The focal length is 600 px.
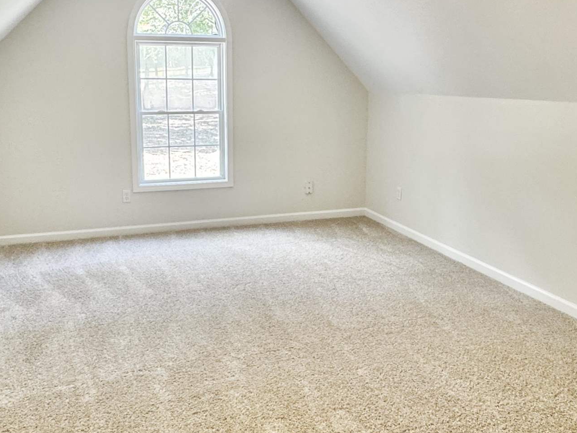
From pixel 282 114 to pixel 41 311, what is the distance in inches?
108

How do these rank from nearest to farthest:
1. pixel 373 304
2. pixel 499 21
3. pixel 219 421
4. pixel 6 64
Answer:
1. pixel 219 421
2. pixel 499 21
3. pixel 373 304
4. pixel 6 64

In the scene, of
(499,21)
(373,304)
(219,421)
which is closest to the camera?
(219,421)

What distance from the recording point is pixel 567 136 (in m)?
3.39

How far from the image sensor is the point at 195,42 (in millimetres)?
5025

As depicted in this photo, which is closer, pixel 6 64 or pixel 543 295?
pixel 543 295

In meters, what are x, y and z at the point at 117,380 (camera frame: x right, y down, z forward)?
(-0.79, 0.74, 2.78)

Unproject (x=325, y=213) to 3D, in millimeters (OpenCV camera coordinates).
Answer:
(344, -51, 5734)

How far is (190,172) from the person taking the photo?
5328 millimetres

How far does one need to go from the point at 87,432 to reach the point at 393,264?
260 cm

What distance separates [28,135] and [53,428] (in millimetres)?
2948

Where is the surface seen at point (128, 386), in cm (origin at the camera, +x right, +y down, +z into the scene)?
(-73, 75, 273)

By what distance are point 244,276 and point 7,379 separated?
172 cm

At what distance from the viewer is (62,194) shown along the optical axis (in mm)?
4891

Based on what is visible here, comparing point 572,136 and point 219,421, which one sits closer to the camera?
point 219,421

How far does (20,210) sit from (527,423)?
13.1 ft

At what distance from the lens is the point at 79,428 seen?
241 centimetres

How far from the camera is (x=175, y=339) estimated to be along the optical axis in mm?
3197

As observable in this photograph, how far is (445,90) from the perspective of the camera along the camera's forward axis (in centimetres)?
435

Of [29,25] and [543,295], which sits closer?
[543,295]

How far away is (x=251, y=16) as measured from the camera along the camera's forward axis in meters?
5.07

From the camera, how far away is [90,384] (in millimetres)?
2742

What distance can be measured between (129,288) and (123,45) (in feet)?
6.86
